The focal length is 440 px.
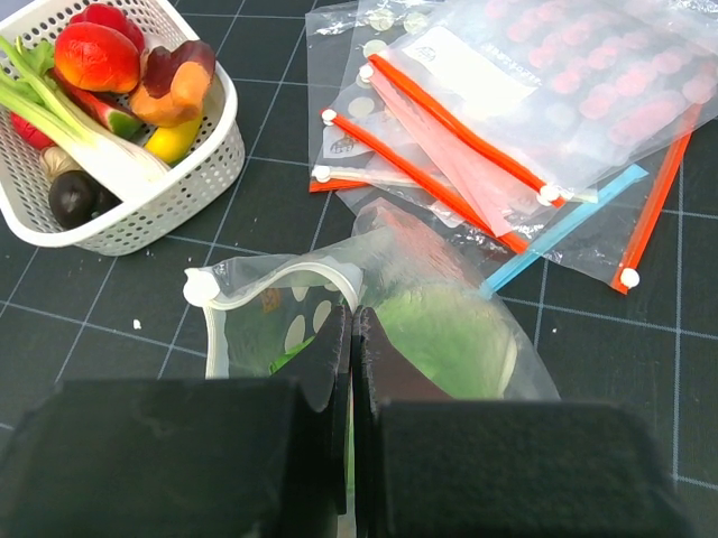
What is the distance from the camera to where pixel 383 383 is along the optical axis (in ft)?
0.28

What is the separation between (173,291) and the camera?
43.1cm

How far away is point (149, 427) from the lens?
33 mm

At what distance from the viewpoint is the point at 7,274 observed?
18.66 inches

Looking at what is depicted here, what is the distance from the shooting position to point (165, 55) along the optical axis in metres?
0.47

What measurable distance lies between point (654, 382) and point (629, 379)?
0.02m

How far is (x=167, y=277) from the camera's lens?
439 mm

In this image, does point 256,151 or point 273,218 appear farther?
point 256,151

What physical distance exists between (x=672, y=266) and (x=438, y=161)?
0.22 metres

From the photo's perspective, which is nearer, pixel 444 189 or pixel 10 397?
pixel 10 397

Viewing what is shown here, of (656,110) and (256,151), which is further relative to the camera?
(256,151)

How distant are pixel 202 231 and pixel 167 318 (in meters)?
0.10

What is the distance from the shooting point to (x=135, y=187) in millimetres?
394

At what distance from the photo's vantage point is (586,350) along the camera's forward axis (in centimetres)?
34.8

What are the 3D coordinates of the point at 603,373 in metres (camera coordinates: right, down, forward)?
(0.189, 0.082, 0.339)

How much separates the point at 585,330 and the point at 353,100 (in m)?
0.33

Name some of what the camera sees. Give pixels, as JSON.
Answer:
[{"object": "white slider", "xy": [201, 286]}, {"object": "lettuce", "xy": [459, 337]}, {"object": "pale zipper strip", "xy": [274, 276]}]

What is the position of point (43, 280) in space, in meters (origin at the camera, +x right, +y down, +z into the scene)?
(-0.338, 0.013, 0.463)
